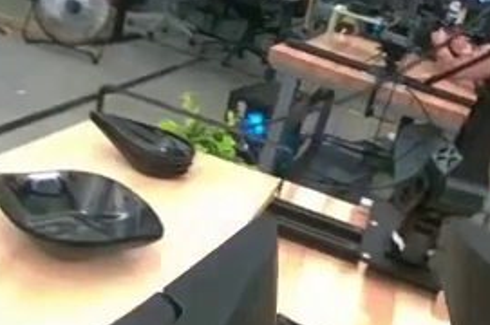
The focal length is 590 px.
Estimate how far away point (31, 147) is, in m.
0.480
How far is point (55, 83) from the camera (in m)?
3.430
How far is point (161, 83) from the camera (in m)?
3.935
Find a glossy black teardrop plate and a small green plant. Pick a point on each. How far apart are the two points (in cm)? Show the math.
Glossy black teardrop plate: pixel (71, 206), depth ≈ 36.5 cm
Small green plant: pixel (216, 141), depth ≈ 60.8 cm
Gap across the image ≈ 6.7 cm
Depth gap = 60.8 - 36.5 = 24.3 cm
Distance = √(gap across the image² + depth gap²) = √(6.7² + 24.3²) = 25.2 cm
